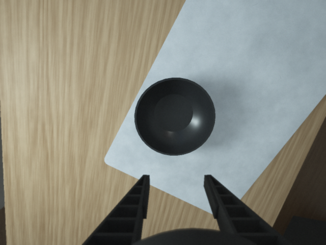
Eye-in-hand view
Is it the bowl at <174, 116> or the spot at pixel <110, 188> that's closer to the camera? Measured from the camera, the closer of the bowl at <174, 116> and the spot at pixel <110, 188> is the bowl at <174, 116>.
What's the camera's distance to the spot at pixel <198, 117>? The distance from the camera to the spot at pixel <198, 117> is 31.4 centimeters.
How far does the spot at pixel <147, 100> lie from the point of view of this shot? In this image, the depth of the spot at pixel <147, 100> is roughly 29.8 centimeters.
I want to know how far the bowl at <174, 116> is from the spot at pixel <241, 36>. Going straight from the bowl at <174, 116> to the spot at pixel <241, 36> covers 15.9 centimeters.
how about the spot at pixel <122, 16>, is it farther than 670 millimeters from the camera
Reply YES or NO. NO
